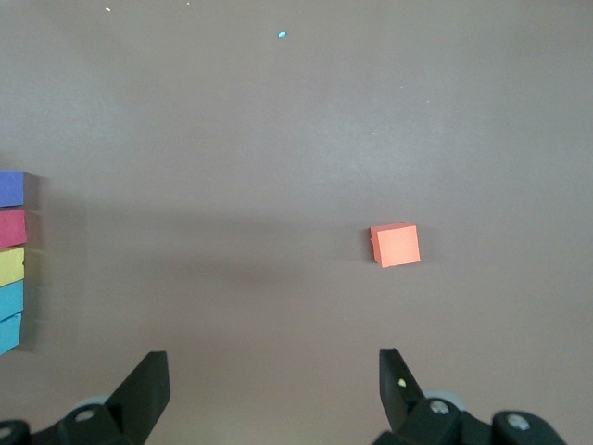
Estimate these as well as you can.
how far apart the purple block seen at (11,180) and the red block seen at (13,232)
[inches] 3 in.
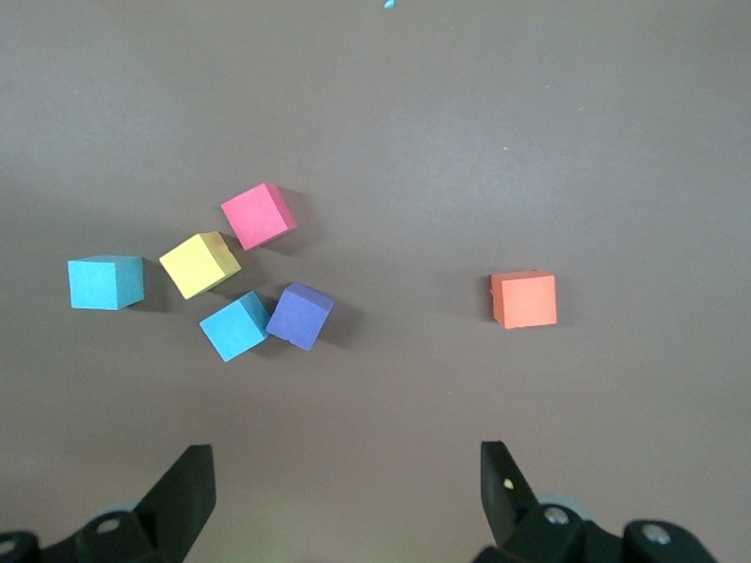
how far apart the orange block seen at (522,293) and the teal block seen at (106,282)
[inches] 20 in.
